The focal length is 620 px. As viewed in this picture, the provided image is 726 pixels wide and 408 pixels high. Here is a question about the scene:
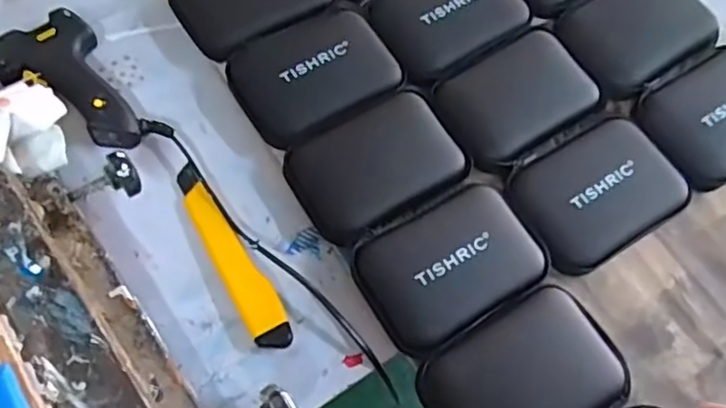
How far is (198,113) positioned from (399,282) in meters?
0.23

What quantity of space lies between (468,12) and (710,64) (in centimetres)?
21.3

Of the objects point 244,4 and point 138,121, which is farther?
point 244,4

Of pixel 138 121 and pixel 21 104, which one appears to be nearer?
pixel 21 104

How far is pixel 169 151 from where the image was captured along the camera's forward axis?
0.51m

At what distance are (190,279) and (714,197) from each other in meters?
0.43

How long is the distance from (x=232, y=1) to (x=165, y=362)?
0.31 meters

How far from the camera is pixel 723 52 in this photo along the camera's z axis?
0.57m

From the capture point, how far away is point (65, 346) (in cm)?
36.4

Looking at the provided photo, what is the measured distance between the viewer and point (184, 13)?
53.5 centimetres

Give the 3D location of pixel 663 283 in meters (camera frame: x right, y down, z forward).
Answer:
(0.231, 0.063, 0.487)

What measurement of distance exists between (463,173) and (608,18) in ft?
0.68

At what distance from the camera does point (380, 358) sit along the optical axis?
453 millimetres

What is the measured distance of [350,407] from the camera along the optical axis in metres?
1.05

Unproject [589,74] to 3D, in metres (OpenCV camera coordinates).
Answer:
(0.192, -0.108, 0.544)

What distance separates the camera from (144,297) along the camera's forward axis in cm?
45.1

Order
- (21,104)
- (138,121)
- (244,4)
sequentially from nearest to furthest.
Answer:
(21,104)
(138,121)
(244,4)

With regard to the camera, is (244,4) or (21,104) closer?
(21,104)

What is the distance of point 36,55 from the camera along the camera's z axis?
50.4 cm

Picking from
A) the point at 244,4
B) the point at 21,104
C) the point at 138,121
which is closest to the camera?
the point at 21,104

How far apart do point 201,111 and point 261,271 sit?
6.10 inches

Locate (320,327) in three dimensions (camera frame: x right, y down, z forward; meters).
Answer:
(-0.033, 0.093, 0.458)

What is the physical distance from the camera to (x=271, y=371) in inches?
17.35
